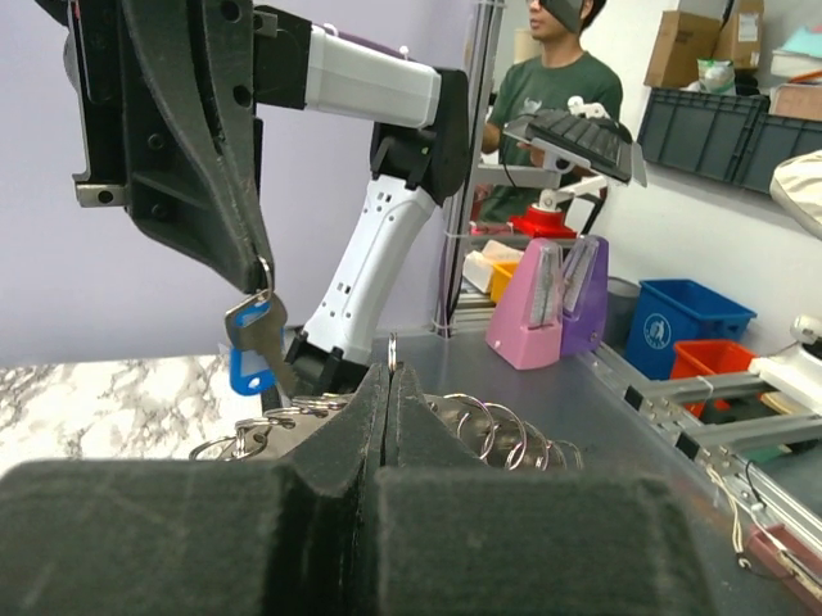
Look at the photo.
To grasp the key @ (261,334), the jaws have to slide left.
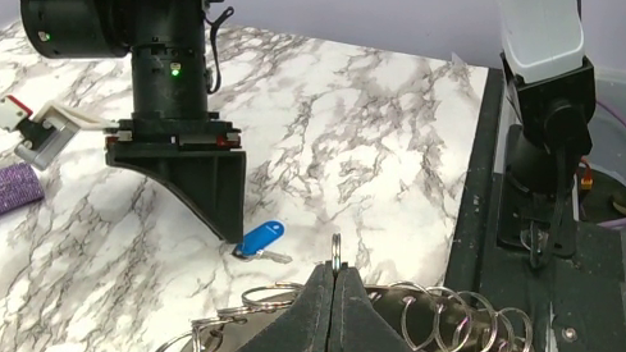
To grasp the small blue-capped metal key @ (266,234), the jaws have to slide left.
